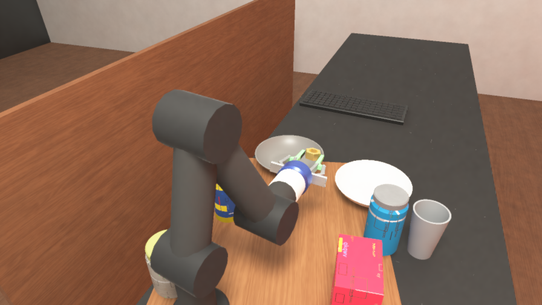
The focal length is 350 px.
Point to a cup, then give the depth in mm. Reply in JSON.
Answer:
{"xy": [425, 230], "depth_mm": 650}

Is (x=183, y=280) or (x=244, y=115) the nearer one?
(x=183, y=280)

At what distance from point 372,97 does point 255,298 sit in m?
0.936

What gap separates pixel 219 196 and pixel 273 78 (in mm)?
1387

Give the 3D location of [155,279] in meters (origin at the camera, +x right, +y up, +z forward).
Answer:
(-0.195, -0.215, 0.601)

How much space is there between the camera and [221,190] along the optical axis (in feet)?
2.407

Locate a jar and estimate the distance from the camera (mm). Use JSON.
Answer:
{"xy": [386, 216], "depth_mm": 642}

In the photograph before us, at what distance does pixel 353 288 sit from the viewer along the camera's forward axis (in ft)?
1.552

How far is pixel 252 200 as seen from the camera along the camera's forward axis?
505mm

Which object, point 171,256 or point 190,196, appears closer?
point 190,196

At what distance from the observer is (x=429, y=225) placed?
63.9 centimetres

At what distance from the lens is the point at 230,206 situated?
76.1 centimetres

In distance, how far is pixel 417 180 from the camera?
909mm

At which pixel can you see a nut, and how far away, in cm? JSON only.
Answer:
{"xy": [312, 154], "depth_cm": 79.8}

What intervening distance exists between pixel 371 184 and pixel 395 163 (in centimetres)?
13.4

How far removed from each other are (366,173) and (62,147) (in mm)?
740

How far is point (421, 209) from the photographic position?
2.281 feet

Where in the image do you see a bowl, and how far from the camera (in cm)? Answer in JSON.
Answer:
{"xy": [367, 178], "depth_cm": 90.2}

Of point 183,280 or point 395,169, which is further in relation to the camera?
point 395,169

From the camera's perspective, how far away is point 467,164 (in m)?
0.965

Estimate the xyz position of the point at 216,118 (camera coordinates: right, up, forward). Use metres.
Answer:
(-0.061, 0.038, 0.396)
